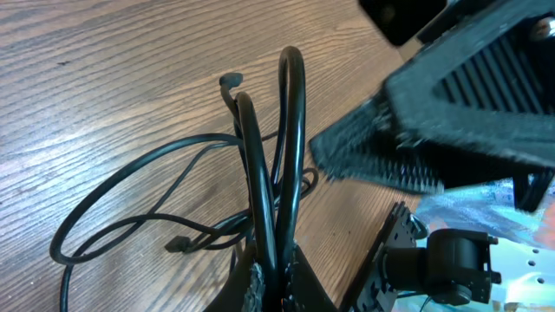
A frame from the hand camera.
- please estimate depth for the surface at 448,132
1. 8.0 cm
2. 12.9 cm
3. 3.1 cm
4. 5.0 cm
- 1
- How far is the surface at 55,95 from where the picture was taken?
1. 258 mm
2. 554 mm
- 1
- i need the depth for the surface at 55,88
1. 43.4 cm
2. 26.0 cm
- 2
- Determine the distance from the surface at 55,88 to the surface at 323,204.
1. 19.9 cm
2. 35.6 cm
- 2
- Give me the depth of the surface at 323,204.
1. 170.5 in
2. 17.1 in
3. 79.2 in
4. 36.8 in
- 2
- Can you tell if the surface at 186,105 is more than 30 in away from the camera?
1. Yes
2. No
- 2
